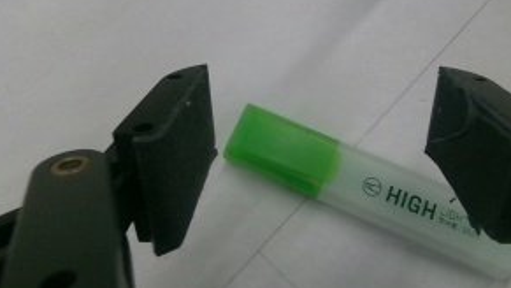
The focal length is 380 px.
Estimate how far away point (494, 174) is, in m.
0.085
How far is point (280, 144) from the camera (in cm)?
14.3
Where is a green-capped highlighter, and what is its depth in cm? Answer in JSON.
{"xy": [320, 167], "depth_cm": 14.2}
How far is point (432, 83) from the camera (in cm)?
17.1
